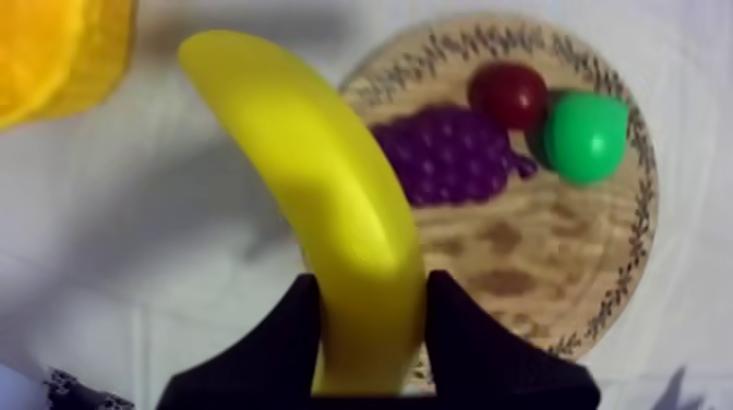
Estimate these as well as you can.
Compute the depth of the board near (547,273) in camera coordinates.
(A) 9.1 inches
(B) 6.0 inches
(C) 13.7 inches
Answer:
C
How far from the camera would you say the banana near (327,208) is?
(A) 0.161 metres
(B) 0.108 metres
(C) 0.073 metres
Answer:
B
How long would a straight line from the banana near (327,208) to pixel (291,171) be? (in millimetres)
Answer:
13 millimetres.
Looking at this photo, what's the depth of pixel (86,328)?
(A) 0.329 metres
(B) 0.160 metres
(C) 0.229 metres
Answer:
A
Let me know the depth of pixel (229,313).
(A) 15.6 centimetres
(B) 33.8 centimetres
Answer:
B
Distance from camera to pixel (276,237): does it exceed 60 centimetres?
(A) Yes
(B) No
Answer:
B
